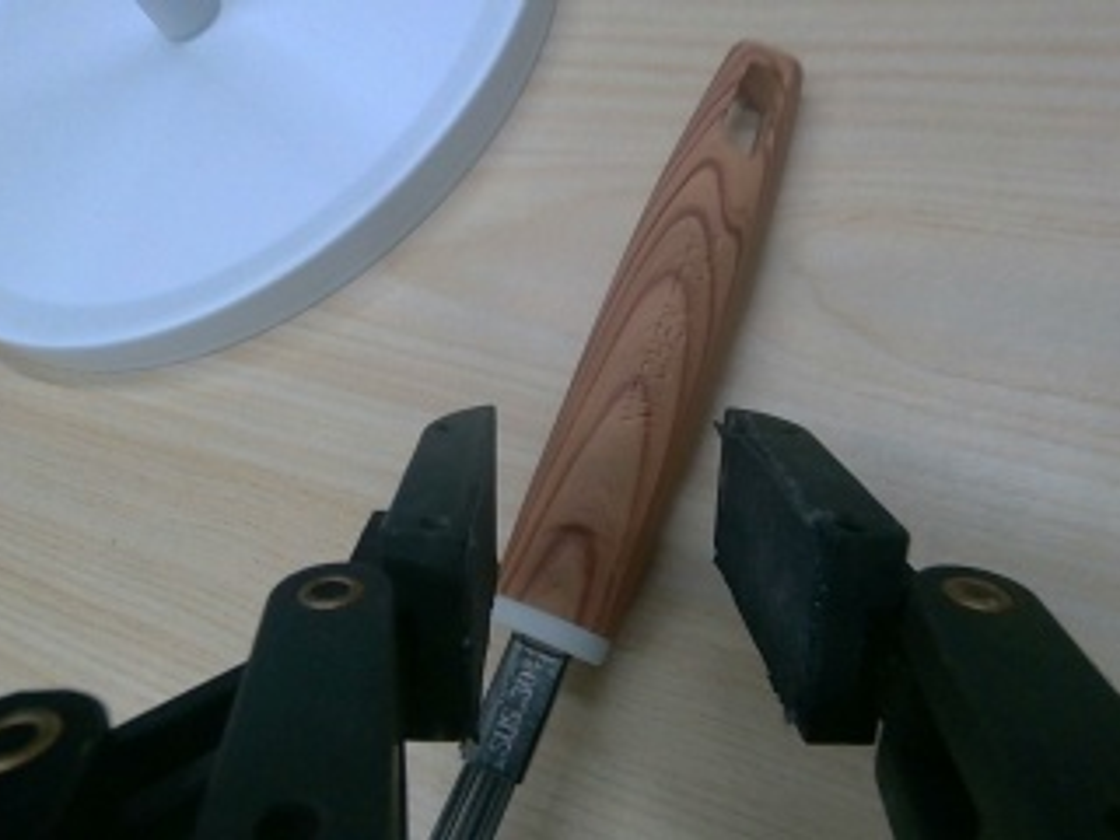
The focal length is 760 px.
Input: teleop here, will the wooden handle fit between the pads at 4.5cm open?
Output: Yes.
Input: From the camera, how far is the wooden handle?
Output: 12.8cm or so.
